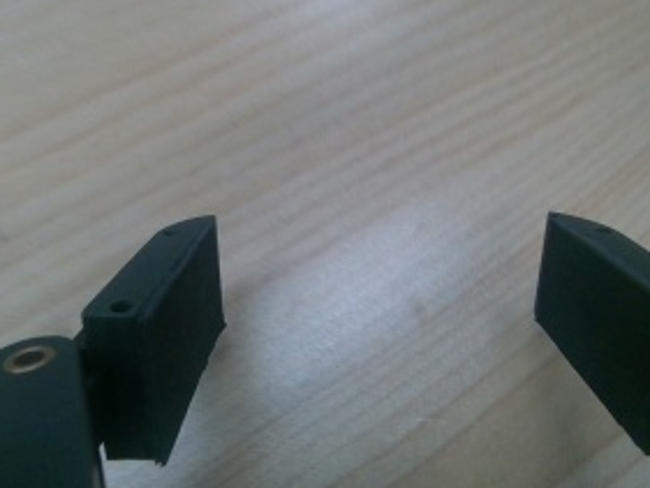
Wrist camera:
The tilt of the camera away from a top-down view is 21 degrees.
